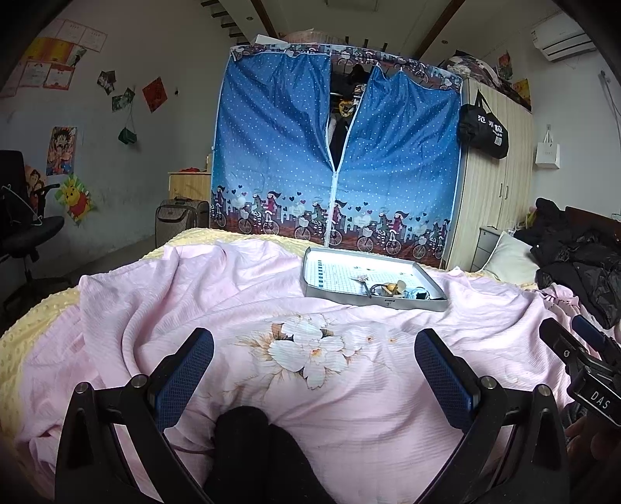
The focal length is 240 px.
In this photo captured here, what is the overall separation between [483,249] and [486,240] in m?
0.064

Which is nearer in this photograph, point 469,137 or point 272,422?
point 272,422

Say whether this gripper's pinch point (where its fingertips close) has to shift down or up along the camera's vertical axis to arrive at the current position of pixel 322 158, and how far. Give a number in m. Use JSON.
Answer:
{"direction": "up", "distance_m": 0.594}

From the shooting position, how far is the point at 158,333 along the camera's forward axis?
0.236 meters

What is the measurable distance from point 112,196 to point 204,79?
1.774 metres

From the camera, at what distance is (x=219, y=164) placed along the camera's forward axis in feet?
4.207

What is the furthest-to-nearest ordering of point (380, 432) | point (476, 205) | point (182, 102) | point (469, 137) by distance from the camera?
point (182, 102)
point (476, 205)
point (469, 137)
point (380, 432)

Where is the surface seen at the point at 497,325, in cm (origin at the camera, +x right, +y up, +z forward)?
(43.1, -14.9, 41.3)

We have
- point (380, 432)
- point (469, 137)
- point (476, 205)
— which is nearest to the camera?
point (380, 432)

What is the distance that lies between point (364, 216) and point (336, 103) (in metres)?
0.700

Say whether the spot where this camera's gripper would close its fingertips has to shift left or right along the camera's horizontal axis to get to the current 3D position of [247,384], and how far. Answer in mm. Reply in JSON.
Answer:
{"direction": "left", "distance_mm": 65}

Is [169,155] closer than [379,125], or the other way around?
[379,125]

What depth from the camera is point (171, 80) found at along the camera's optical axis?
171.5 centimetres

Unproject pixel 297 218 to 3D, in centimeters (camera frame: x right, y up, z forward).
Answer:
(-7.8, 24.2, 133.0)

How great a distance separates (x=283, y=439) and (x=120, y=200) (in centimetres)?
234.5

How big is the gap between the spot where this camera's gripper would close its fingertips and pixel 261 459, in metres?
0.145

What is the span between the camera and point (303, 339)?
0.953 feet

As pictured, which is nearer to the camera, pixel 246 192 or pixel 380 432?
pixel 380 432

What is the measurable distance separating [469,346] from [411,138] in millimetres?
1202

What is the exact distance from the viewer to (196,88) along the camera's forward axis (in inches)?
81.85

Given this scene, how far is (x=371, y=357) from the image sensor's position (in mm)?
286

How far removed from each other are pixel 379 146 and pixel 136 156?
214.0cm

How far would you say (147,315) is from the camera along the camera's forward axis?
0.801ft

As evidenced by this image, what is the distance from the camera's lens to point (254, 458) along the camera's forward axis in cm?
14.8

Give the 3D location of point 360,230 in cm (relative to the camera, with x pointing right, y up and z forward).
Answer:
(27.7, 17.3, 131.0)

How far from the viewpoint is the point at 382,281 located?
0.615 metres

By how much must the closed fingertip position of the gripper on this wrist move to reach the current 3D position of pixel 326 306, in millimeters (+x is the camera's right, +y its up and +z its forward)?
(31, -54, 326)
